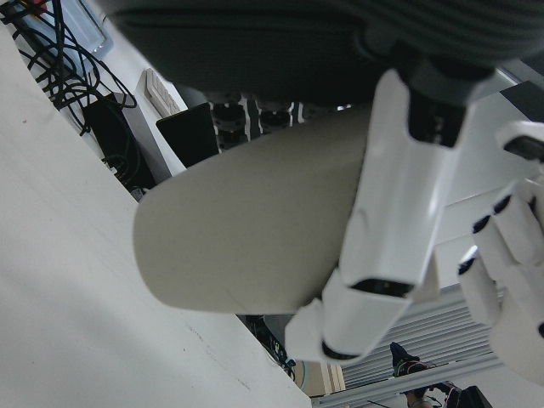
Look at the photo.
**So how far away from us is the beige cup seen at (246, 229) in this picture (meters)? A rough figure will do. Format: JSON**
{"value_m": 0.12}

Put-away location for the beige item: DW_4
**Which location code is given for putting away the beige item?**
DW_4

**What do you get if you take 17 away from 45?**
Taking 17 away from 45 leaves 28.

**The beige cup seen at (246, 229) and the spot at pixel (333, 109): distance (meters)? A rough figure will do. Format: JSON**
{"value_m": 0.05}

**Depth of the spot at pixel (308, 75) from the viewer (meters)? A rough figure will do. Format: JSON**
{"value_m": 0.09}

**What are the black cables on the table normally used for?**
Carrying power or data

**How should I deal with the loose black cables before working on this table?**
Gather and tie them neatly

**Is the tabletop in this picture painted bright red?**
No, the tabletop is white.

